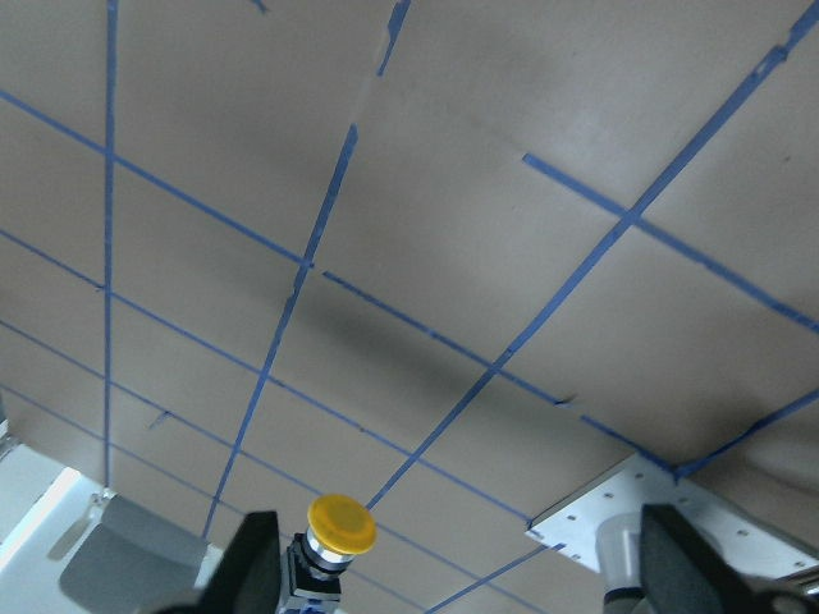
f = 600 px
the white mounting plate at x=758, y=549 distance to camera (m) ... 0.70
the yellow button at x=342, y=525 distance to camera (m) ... 0.45
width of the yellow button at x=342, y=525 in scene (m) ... 0.05
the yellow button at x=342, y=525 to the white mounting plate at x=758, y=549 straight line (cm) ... 54
